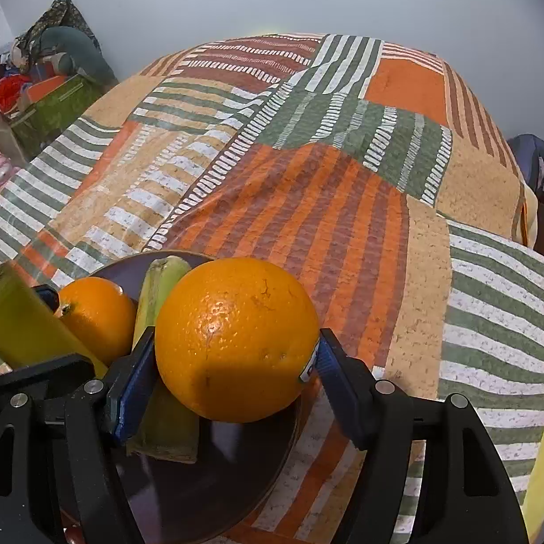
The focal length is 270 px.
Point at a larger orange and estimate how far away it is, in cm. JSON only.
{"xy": [238, 325], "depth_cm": 8.5}
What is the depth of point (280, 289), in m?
0.094
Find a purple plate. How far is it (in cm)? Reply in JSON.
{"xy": [230, 486], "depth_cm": 9.8}
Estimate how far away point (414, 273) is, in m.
0.148
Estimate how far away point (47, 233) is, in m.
0.240
